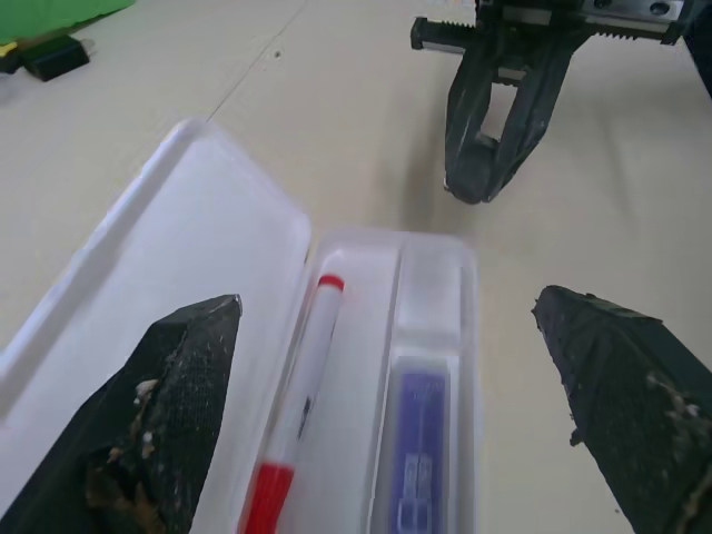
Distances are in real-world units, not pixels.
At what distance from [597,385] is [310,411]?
0.14 metres

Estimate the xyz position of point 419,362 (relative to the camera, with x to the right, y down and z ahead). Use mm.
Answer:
(31, 45, 212)

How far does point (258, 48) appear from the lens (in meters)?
0.47

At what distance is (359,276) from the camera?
0.24 m

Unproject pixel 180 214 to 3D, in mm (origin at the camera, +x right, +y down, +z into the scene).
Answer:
(-75, -24, 188)

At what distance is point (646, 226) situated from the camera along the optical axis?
0.27m

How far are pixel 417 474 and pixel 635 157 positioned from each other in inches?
10.97

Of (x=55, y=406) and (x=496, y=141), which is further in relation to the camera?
(x=496, y=141)

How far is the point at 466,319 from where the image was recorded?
0.752ft

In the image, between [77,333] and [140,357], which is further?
[77,333]

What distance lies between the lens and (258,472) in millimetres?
173

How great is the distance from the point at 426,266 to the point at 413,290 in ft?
0.07

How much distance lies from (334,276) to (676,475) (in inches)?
7.29

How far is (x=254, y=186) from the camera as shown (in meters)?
0.22

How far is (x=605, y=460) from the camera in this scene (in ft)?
0.25

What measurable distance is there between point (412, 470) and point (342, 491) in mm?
33

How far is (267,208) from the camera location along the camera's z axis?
23.0cm

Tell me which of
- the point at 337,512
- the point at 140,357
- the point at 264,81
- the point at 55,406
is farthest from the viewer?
the point at 264,81

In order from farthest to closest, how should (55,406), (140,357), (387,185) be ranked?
(387,185)
(55,406)
(140,357)

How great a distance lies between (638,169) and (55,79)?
0.55 meters

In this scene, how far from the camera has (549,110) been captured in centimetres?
17.1

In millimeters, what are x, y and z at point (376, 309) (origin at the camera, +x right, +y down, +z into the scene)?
(11, 21, 231)

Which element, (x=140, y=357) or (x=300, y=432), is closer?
(x=140, y=357)
